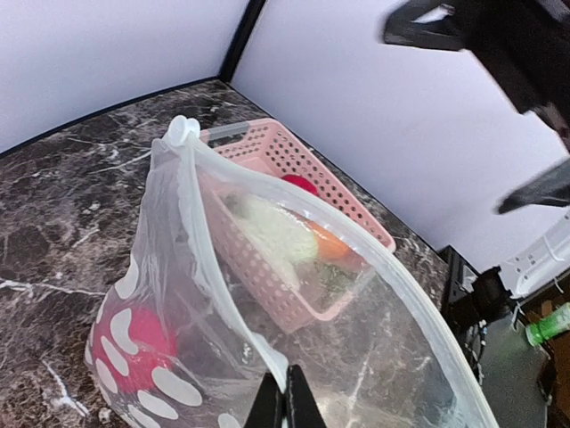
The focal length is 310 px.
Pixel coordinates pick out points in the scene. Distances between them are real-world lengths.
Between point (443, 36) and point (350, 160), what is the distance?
603 mm

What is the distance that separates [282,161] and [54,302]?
0.408 metres

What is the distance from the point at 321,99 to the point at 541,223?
1.980ft

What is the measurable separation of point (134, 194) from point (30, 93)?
0.242 meters

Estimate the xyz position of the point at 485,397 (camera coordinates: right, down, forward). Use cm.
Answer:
(39.7, 34.5, 41.5)

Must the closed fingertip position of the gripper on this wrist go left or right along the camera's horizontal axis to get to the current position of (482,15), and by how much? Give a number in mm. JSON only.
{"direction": "right", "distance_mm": 104}

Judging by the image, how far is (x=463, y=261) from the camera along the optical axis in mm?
659

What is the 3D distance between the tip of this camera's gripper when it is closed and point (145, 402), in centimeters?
11.3

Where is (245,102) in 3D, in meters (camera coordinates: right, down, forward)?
(-0.073, -0.259, 0.671)

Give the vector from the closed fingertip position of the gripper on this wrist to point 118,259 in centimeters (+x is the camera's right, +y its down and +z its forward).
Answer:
(-19.2, -0.2, 23.8)

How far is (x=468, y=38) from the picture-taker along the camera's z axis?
0.125m

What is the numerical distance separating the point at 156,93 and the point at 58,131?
22.6 cm

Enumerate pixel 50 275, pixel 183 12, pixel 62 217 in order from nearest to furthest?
pixel 50 275 < pixel 62 217 < pixel 183 12

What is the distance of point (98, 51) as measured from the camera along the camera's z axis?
0.392 meters

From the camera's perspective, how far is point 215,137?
428 millimetres

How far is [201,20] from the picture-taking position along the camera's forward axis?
54.0 cm

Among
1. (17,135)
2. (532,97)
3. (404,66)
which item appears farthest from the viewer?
(404,66)

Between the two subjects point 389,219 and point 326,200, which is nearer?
point 326,200

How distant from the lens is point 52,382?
0.213 m

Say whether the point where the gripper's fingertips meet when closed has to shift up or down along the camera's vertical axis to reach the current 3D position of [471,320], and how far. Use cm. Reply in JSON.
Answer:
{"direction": "down", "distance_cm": 14.0}

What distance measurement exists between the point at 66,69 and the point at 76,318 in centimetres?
37.1

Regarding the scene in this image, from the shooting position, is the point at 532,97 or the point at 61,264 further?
the point at 61,264

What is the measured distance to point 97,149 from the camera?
41.1 centimetres

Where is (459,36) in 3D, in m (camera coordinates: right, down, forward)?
(0.096, -0.094, 0.122)

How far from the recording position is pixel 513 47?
0.110 meters

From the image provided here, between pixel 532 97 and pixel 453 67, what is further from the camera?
pixel 453 67

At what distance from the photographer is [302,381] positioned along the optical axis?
79mm
